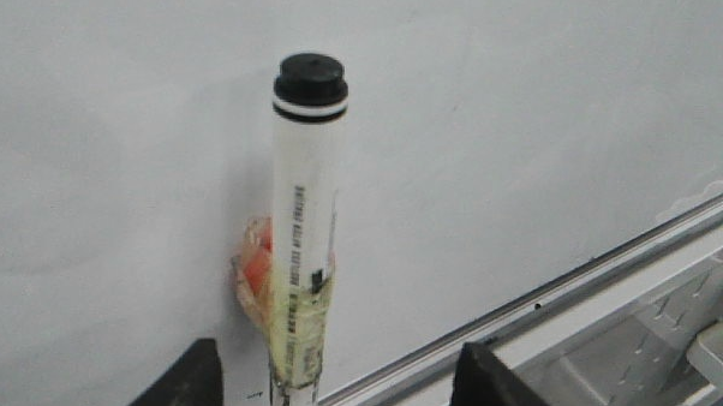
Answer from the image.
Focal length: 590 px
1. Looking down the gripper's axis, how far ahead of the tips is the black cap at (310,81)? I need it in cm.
1.9 cm
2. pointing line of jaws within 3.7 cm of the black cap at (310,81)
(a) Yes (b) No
(b) No
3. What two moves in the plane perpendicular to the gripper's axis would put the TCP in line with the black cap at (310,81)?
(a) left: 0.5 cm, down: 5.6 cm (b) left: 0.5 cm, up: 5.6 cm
(b) left: 0.5 cm, up: 5.6 cm
